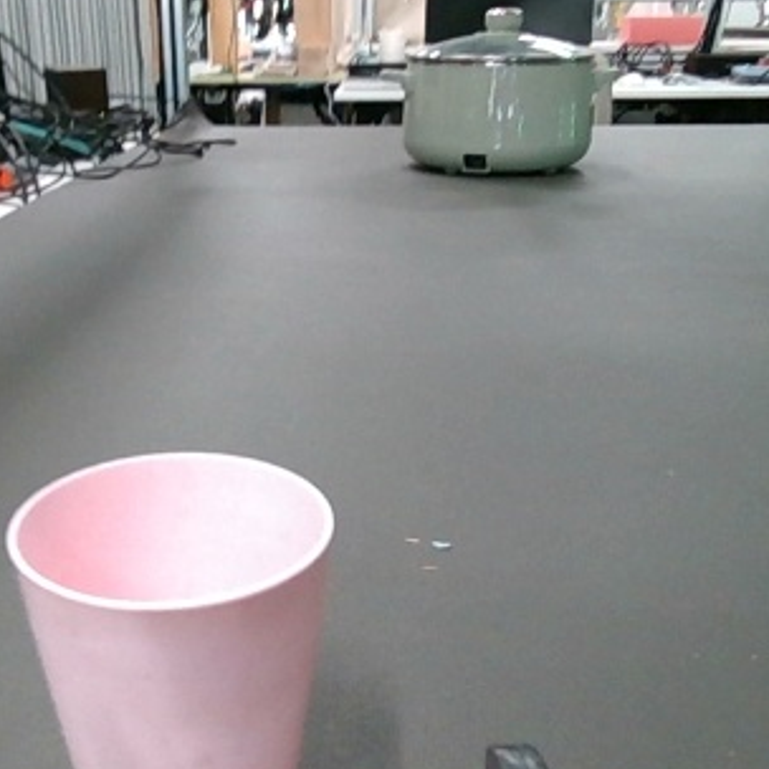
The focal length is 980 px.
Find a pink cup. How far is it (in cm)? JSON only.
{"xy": [170, 570], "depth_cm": 27.1}
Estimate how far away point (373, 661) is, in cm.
31.6
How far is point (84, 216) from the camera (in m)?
1.04
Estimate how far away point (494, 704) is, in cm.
29.4
